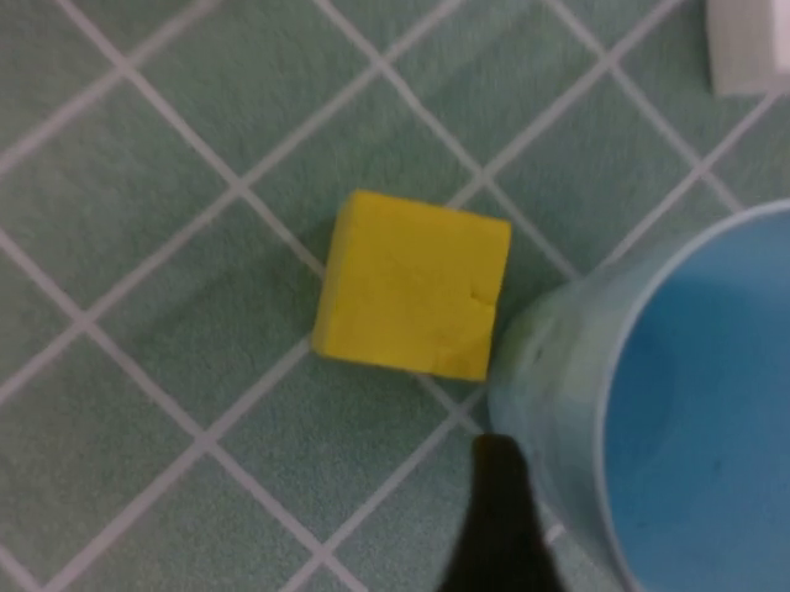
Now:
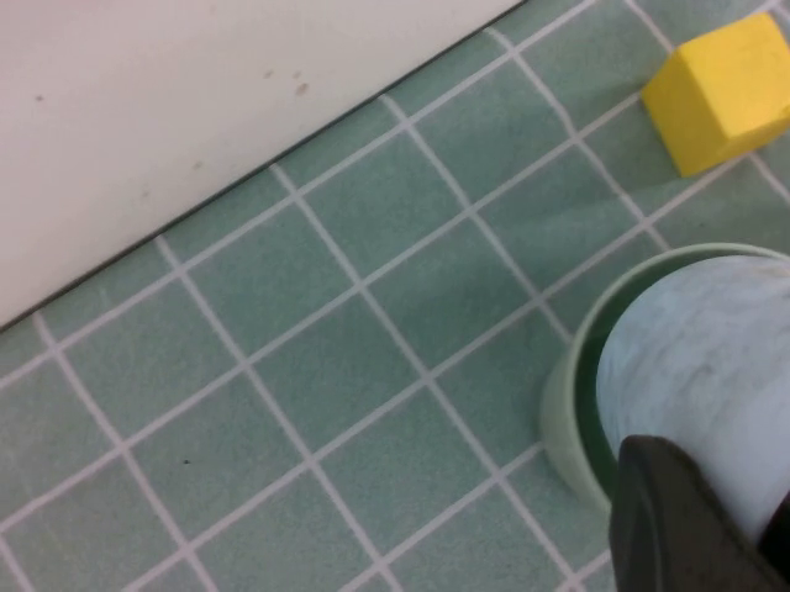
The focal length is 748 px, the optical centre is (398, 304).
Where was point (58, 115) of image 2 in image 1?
out of view
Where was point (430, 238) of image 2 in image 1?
out of view
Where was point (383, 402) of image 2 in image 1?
out of view
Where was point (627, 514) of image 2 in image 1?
on the gripper
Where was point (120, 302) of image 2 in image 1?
out of view
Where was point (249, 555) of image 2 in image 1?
out of view
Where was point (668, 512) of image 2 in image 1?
on the gripper
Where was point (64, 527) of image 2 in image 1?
out of view
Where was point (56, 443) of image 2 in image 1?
out of view
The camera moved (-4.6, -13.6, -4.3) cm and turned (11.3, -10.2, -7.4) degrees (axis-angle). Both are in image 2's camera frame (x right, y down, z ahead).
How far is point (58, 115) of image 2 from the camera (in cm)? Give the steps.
In image 1: out of view, so can't triangulate
Depth ≈ 21.4 cm
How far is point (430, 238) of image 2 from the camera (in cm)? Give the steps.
In image 1: out of view, so can't triangulate
Depth ≈ 28.8 cm
